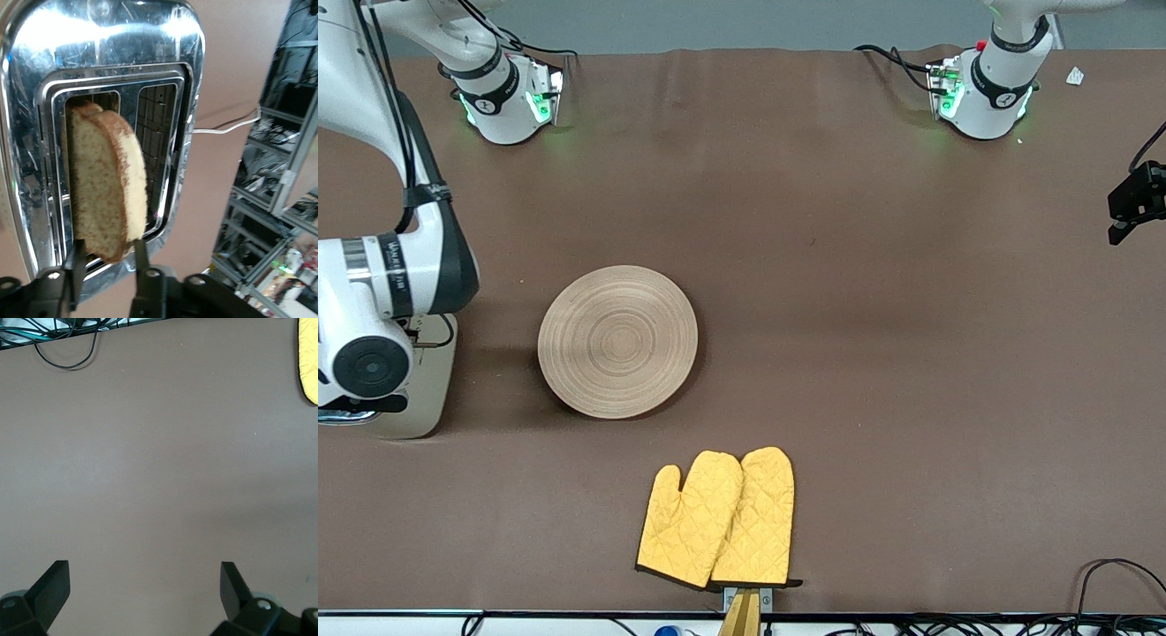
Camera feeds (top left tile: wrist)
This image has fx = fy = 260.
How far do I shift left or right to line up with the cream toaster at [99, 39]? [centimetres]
0.4 cm to the left
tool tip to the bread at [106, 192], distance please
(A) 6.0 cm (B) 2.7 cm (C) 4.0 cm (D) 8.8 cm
(C)
